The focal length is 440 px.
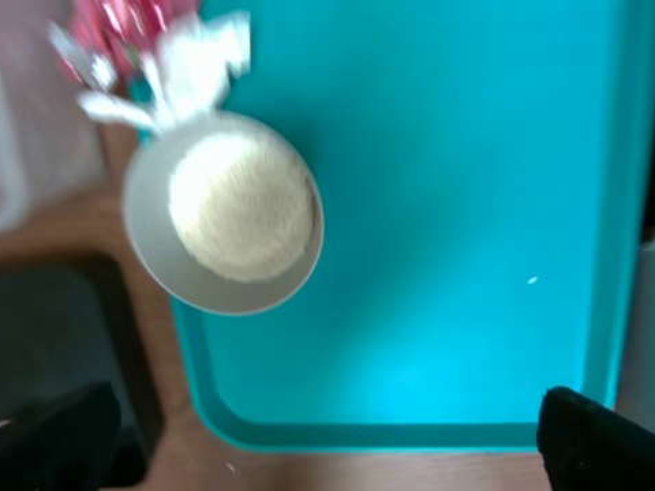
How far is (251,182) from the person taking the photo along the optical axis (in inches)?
11.23

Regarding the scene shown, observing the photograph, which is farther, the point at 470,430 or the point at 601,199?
the point at 470,430

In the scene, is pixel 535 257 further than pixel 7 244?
No

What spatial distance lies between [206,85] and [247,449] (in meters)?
0.26

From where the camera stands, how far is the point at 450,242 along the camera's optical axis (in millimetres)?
294

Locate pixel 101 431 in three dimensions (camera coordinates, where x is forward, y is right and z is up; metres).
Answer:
(0.089, -0.046, -0.038)

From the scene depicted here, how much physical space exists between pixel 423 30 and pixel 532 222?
13.7cm

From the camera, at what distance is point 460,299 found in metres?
0.30

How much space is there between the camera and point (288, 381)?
0.34 m

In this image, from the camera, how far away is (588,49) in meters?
0.25

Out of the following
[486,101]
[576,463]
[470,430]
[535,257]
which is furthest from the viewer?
[470,430]

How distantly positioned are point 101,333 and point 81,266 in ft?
0.17

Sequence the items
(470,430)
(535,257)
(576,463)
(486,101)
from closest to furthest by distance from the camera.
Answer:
(576,463) < (486,101) < (535,257) < (470,430)

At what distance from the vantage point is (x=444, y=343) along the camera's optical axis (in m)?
0.32

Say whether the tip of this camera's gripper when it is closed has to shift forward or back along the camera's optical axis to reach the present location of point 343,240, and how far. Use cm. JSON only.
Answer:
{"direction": "forward", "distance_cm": 20.7}

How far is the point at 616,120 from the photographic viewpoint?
25.8cm

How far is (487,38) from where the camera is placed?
256 mm

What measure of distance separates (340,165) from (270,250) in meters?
0.07

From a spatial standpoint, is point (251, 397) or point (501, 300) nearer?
point (501, 300)

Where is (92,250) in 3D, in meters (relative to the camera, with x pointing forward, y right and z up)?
(0.330, -0.175, -0.004)

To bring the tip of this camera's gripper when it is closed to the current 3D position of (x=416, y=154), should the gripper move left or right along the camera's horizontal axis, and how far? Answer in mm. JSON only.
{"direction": "right", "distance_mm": 57}

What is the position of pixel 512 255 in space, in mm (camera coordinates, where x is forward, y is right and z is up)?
(291, 122, -7)

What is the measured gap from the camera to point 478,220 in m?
0.29

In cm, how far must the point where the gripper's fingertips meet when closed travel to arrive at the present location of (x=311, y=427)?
27.4

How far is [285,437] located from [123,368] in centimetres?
13.4

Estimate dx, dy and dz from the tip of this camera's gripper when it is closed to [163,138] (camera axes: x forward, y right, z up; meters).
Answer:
(0.158, -0.093, 0.095)

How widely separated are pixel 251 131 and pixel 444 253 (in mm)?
146
